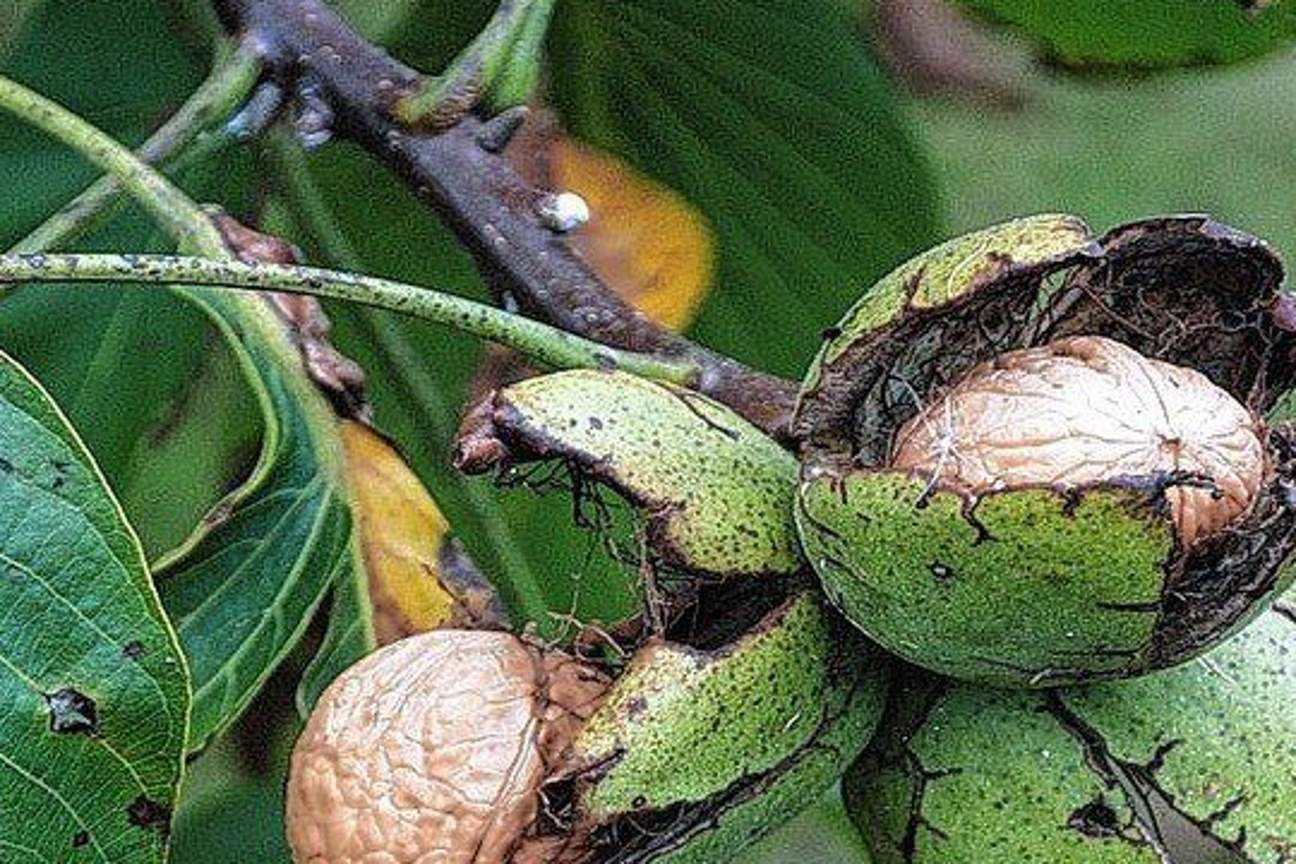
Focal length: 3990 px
The green leaf located at (3, 680) and the green walnut husk located at (601, 704): distance? Report lengths in cm.
Answer:
5.0 centimeters.
Find the real distance, not the image one, between the wrinkled walnut shell located at (1090, 430) and the thin green stem located at (30, 274). Report lengths in cm.
Answer:
8.9 centimeters.
